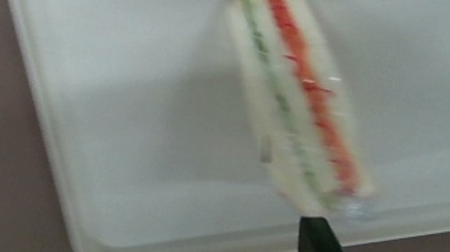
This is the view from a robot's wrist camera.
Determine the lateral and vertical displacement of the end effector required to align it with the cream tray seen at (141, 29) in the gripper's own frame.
0.6 inches left and 1.3 inches up
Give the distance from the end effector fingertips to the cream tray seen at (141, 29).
8.3 inches
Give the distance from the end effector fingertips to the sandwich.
6.6 inches
